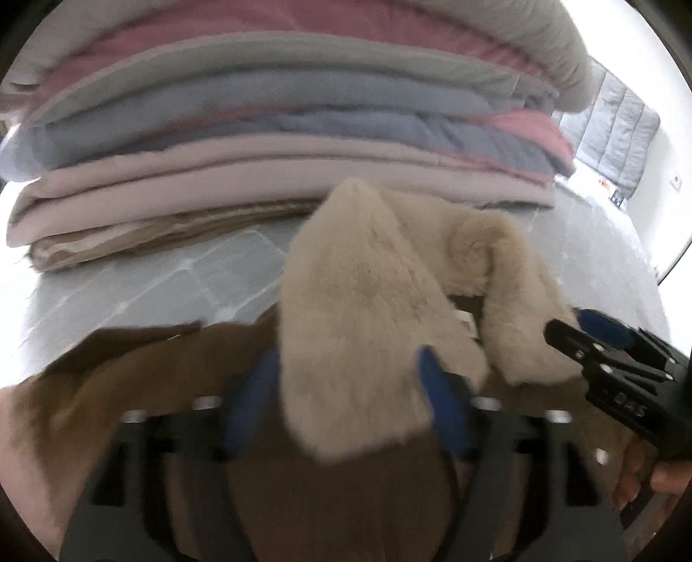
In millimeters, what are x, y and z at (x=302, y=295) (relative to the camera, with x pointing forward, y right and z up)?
(133, -22, -5)

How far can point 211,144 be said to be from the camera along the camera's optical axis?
0.200m

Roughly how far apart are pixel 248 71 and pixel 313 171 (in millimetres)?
125

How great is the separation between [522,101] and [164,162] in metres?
0.466

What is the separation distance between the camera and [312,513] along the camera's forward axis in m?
0.092

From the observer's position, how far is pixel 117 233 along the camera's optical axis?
182 mm

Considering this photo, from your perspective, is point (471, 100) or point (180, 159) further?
point (471, 100)

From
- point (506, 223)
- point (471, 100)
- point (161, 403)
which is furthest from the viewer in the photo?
point (471, 100)

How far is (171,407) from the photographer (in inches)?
4.33

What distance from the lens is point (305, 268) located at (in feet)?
0.454

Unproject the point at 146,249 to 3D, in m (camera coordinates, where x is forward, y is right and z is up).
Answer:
(0.194, -0.181, 0.034)

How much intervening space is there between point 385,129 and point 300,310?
22.8 cm

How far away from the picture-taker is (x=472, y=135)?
27.9 centimetres

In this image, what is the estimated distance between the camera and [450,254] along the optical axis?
0.186 m

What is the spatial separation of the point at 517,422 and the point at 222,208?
0.818ft

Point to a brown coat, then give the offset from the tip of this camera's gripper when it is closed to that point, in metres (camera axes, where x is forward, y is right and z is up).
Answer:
(142,368), offset (-0.014, -0.117, -0.012)

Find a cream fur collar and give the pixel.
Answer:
(368, 311)

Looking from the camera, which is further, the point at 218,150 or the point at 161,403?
the point at 218,150

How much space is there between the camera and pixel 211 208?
20.9 cm
